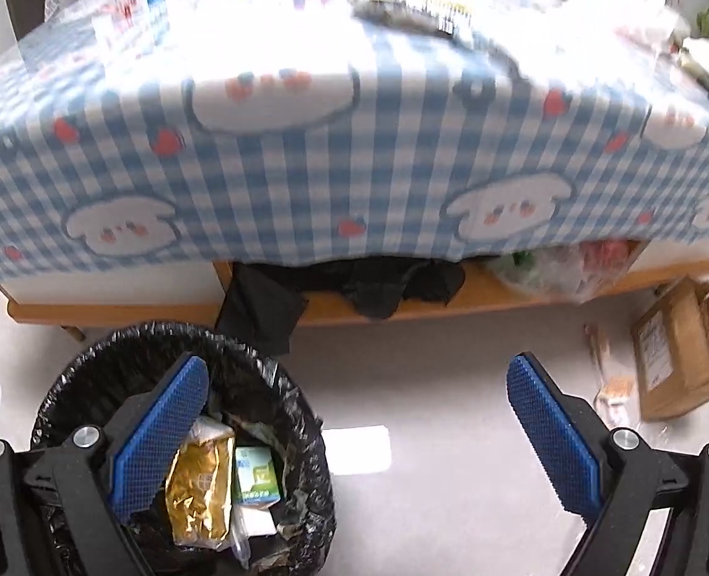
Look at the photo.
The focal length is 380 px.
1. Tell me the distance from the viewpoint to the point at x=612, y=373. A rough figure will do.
about 56 cm
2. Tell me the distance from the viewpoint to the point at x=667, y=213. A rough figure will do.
about 33 cm
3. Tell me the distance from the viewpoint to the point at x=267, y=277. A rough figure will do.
about 42 cm
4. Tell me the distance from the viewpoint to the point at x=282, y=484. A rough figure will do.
about 42 cm
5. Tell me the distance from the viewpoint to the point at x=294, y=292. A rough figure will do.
about 44 cm
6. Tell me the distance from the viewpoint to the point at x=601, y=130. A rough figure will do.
about 23 cm
